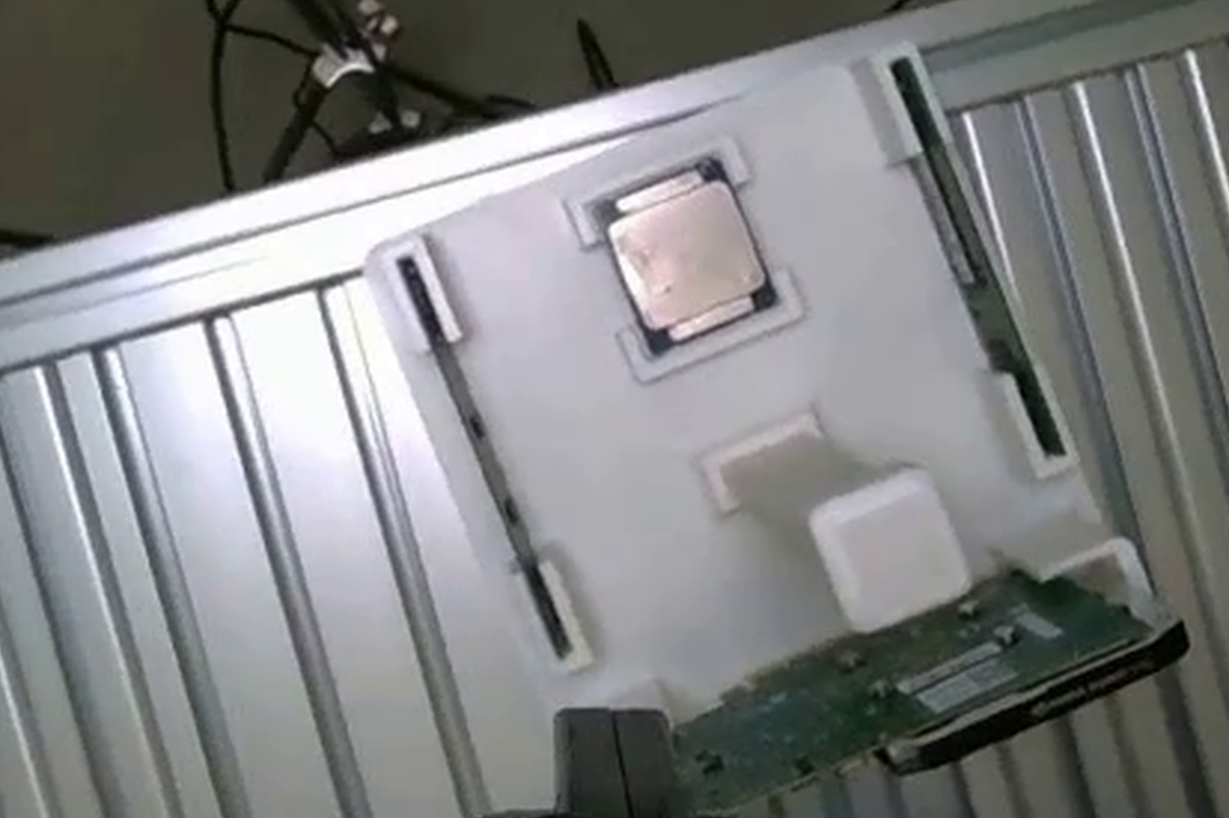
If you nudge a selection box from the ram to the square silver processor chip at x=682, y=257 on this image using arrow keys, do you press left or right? left
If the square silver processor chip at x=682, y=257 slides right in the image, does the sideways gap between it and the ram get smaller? yes
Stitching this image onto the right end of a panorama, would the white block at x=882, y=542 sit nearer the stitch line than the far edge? no
